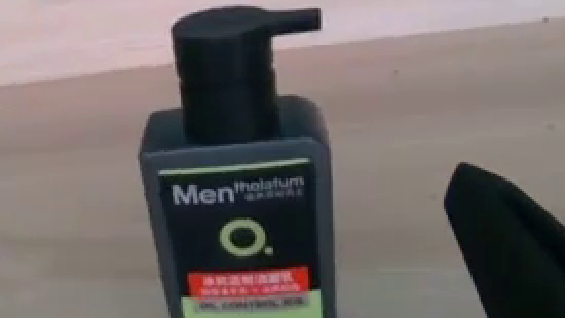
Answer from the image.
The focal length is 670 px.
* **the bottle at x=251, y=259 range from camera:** 24.3 cm
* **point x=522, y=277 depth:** 10.8 cm
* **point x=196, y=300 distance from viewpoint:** 25.0 cm
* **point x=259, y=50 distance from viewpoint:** 22.1 cm
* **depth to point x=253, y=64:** 22.1 cm
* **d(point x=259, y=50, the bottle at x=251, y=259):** 7.4 cm
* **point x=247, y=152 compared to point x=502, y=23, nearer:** point x=247, y=152
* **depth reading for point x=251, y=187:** 23.0 cm
